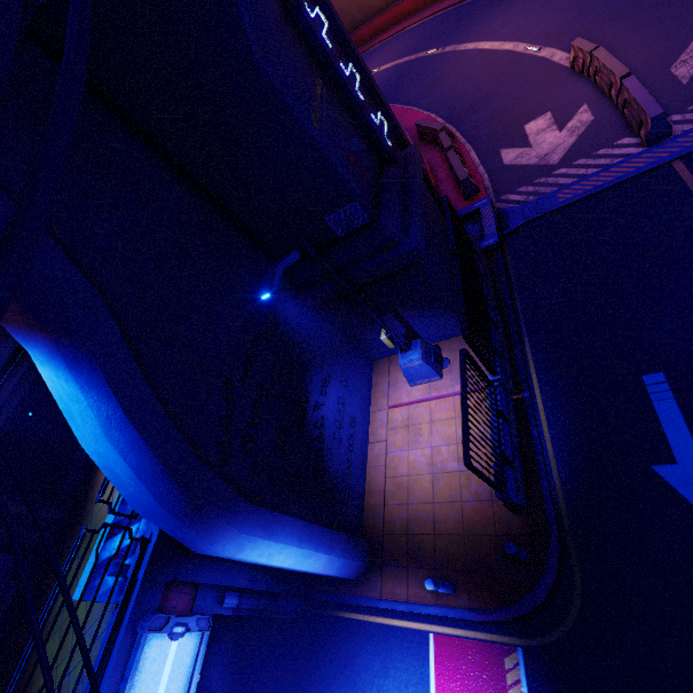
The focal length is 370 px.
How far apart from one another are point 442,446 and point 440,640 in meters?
4.06

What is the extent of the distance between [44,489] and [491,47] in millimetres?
28015

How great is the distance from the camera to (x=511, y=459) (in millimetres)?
7910

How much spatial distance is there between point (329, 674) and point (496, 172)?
54.8 feet

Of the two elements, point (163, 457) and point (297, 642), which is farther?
point (297, 642)

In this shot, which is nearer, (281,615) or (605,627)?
(605,627)

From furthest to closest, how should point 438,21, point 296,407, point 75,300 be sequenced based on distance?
point 438,21, point 296,407, point 75,300

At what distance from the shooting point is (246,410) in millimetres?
7699

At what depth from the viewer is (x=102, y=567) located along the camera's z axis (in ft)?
23.1

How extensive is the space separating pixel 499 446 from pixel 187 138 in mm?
9019

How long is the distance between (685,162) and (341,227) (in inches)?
370

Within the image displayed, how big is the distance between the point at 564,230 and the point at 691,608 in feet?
30.4

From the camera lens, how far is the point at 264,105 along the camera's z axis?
266 inches

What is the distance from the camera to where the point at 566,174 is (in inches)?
477

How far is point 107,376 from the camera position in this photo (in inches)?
212

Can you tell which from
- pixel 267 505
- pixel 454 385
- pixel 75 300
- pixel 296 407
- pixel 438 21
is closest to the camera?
pixel 75 300

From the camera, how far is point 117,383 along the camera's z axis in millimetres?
5466

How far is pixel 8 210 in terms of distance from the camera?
4.94 meters

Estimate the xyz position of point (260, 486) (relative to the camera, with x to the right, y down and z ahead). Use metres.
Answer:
(-1.76, 2.86, 7.46)

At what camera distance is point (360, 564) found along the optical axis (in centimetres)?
881

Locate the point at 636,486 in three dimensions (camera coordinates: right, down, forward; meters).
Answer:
(5.52, 2.67, 7.05)

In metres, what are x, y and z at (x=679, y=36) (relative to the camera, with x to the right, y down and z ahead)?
(11.01, -10.26, 12.28)

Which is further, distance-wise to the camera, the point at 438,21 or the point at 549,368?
the point at 438,21
